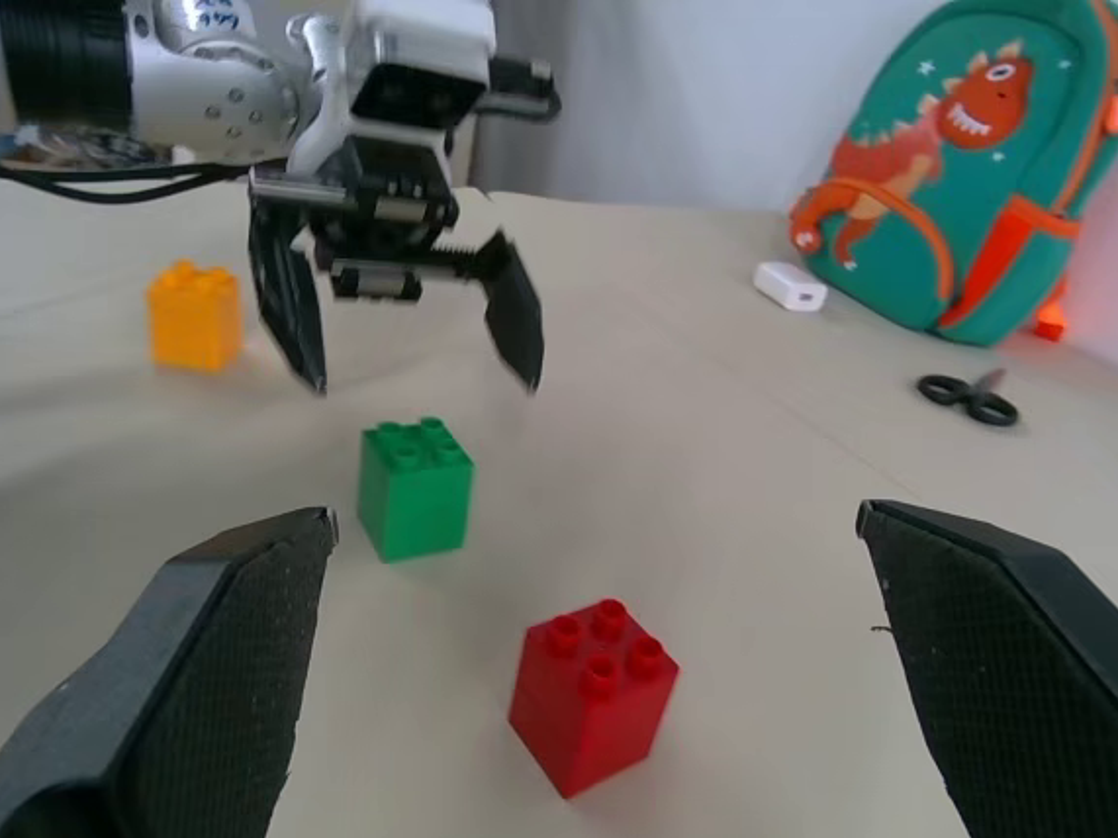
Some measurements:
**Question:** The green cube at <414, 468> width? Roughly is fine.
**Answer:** I'd put it at 0.04 m.

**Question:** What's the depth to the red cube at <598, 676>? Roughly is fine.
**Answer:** Close to 0.21 m.

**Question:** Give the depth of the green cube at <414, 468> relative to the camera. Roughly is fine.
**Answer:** Roughly 0.27 m from the viewpoint.

